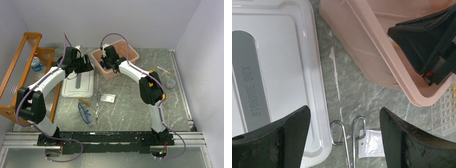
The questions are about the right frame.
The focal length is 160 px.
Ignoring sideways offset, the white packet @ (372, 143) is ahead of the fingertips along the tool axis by 48 millimetres.
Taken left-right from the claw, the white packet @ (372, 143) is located 51 millimetres to the right.
